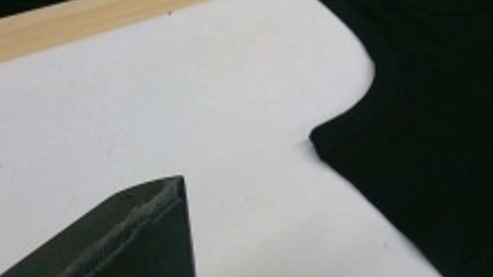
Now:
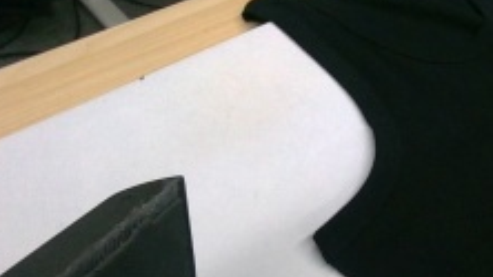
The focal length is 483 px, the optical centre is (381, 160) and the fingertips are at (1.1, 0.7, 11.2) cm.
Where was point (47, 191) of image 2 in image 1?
[78, 89]
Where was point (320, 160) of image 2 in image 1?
[324, 80]
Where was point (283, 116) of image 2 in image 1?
[294, 46]
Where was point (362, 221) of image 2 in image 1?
[355, 129]
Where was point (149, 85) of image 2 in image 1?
[176, 18]
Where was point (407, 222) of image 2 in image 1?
[398, 132]
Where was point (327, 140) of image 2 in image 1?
[332, 66]
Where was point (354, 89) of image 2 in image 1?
[360, 30]
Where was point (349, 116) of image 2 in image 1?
[354, 49]
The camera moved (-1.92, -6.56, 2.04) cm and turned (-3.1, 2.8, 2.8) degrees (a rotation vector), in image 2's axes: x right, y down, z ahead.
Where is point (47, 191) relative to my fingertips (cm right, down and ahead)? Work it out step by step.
Same point in image 1: (78, 89)
Lens distortion: small
Corrected for the turn = (78, 89) rotated by (3.1, -2.8, -2.8) degrees = (37, 75)
Parallax in y = 75 - 191 = -116 px
Pixels from centre = 75 - 160 = -85 px
Depth = (focal length * move down - pixels from centre * move ahead) / parallax = (483 * (-6.56) - (-85) * 2.04) / (-116) = (-3168.48 - (-173.4)) / (-116) = -2995.08 / (-116) = 25.8 cm
Right of the camera: about -18.0 cm
Down from the camera: about 1.7 cm
From the fingertips = (right, down, depth) - fingertips = (-18.0, 1.7, 25.8) - (1.1, 0.7, 11.2) = (-19.1, 1.0, 14.6) cm
Between the fingers? no
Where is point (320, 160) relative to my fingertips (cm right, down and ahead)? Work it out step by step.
Same point in image 1: (324, 80)
Lens distortion: small
Corrected for the turn = (324, 80) rotated by (3.1, -2.8, -2.8) degrees = (295, 56)
Parallax in y = 56 - 160 = -104 px
Pixels from centre = 56 - 160 = -104 px
Depth = (focal length * move down - pixels from centre * move ahead) / parallax = (483 * (-6.56) - (-104) * 2.04) / (-104) = (-3168.48 - (-212.16)) / (-104) = -2956.32 / (-104) = 28.4 cm
Right of the camera = (x - centre x) * depth / focal length = (320 - 381) * 28.4 / 483 = -3.6 cm
Down from the camera = (y - centre y) * depth / focal length = (160 - 160) * 28.4 / 483 = 0.0 cm
From the fingertips = (right, down, depth) - fingertips = (-3.6, 0.0, 28.4) - (1.1, 0.7, 11.2) = (-4.7, -0.7, 17.2) cm
Between the fingers? no
